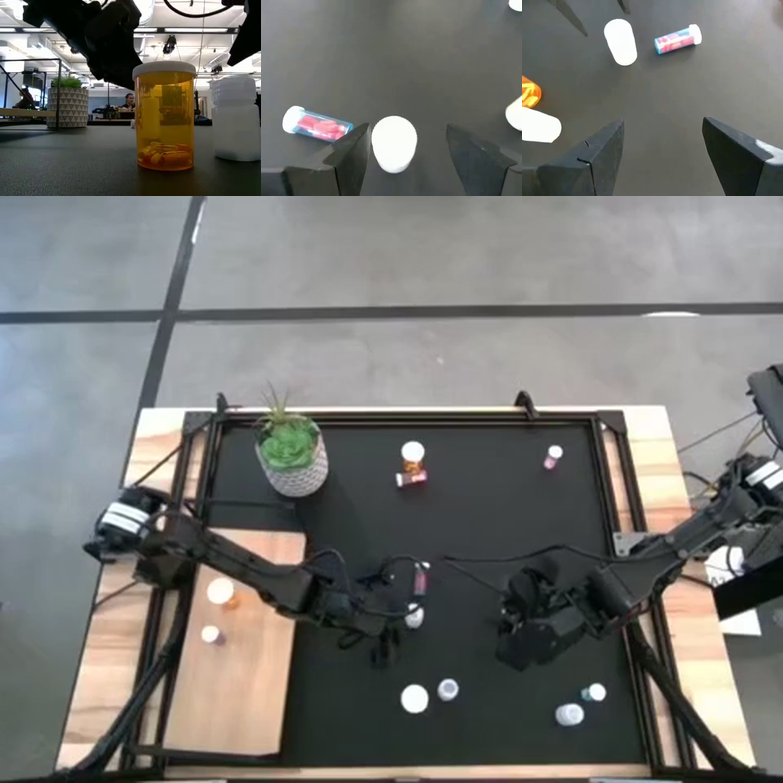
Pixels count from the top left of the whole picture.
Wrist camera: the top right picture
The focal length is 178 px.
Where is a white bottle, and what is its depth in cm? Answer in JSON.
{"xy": [529, 125], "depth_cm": 18.1}
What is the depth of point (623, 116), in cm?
23.5
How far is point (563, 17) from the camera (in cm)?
29.2
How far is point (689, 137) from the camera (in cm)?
22.3
